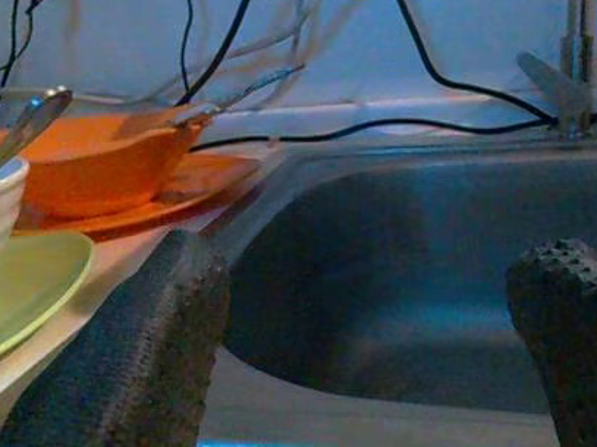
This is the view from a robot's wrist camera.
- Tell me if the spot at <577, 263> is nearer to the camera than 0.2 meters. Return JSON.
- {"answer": true}
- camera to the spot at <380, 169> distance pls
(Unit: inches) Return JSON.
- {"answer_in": 19.8}
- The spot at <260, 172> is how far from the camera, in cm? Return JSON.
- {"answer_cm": 50.0}
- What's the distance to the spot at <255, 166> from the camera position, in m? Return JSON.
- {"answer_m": 0.468}
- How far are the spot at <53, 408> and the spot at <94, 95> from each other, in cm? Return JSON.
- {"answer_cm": 65.0}
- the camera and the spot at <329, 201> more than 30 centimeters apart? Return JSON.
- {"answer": true}
